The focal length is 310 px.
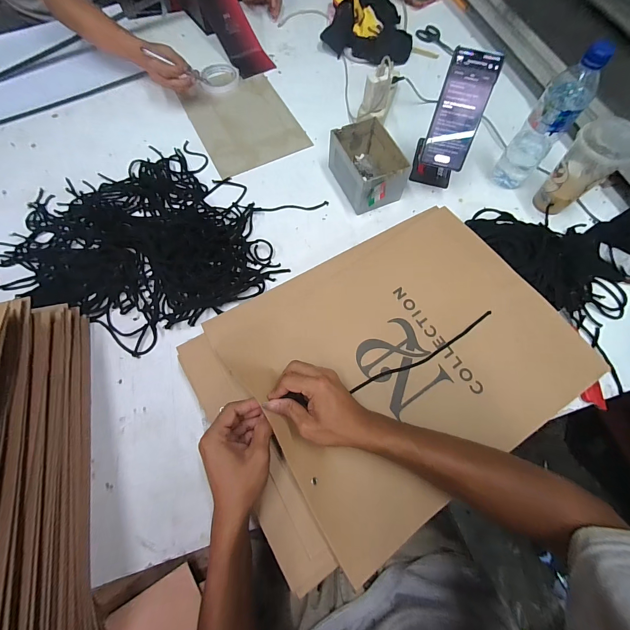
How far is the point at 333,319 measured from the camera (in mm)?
463

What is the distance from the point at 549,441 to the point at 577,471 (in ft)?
0.36

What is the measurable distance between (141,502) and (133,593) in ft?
2.40

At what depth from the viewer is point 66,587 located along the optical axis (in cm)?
35.9

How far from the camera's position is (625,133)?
0.46 metres

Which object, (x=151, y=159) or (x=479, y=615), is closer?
(x=479, y=615)

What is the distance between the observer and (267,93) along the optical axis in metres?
0.71

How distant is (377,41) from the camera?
76.4cm

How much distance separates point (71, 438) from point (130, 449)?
0.07 m

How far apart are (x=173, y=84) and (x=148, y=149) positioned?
14.1cm

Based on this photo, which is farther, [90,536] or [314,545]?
[90,536]

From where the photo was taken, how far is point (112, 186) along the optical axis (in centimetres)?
60.6

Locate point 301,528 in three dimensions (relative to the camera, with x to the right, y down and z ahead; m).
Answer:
(-0.017, 0.256, 0.366)

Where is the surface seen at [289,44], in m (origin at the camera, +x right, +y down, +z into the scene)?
(-0.066, -0.694, 0.785)

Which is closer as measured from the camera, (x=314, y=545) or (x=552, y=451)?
(x=314, y=545)

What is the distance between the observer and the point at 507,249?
513mm

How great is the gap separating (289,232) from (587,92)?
50.2 cm

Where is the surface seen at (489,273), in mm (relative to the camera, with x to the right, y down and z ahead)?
(262, -63, 458)

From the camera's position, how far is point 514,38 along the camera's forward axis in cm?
72.0

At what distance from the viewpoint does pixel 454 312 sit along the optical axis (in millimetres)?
450

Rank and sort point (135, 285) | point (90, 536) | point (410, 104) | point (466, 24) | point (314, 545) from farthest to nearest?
1. point (466, 24)
2. point (410, 104)
3. point (135, 285)
4. point (90, 536)
5. point (314, 545)

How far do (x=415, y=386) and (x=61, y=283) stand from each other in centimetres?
60.0

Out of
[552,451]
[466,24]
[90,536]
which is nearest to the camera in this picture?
[90,536]
